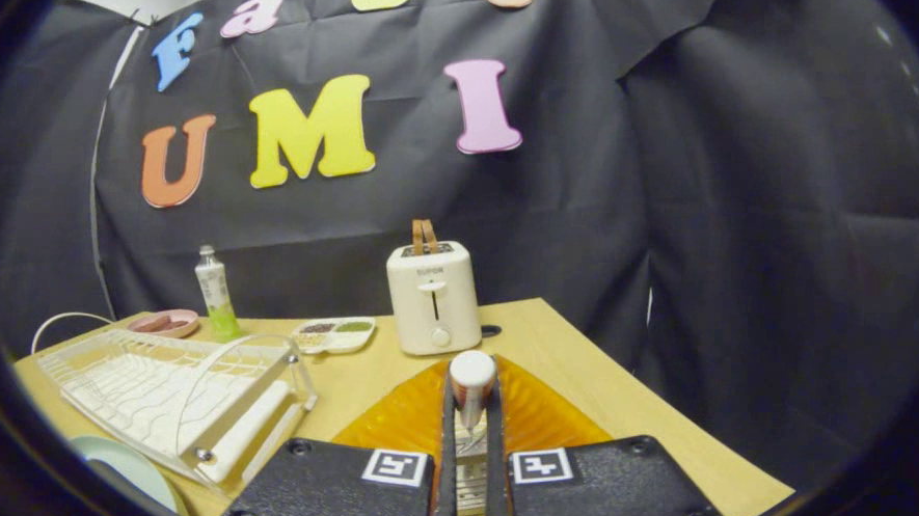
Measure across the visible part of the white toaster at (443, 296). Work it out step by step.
Physical size ≈ 11.3 cm
Edge pixels: (393, 304), (474, 292)
Size in the image = √((474 - 393)² + (304 - 292)²) = 82 px
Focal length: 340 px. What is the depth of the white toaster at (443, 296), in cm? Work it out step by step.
Distance from the camera = focal length × physical size / size in the image = 340 × 11.3 / 82 = 46.9 cm
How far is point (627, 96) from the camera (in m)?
0.804
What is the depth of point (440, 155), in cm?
77.9
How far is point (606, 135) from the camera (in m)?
0.803
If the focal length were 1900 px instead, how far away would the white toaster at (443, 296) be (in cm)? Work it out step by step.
Distance from the camera = focal length × physical size / size in the image = 1900 × 11.3 / 82 = 261.8 cm
